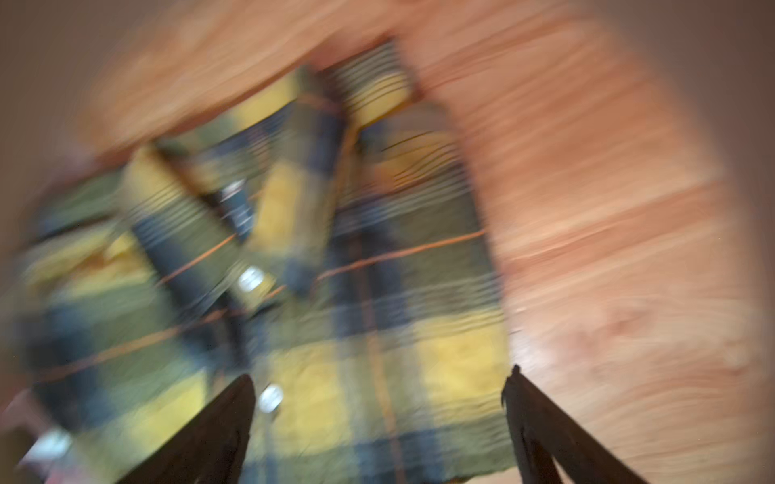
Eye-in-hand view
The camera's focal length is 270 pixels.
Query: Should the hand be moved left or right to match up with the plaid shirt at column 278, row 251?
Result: Left.
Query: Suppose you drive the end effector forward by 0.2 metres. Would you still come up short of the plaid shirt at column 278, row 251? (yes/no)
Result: No.
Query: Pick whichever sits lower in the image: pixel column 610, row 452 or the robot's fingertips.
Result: Pixel column 610, row 452.
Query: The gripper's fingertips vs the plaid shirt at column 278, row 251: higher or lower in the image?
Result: Lower.
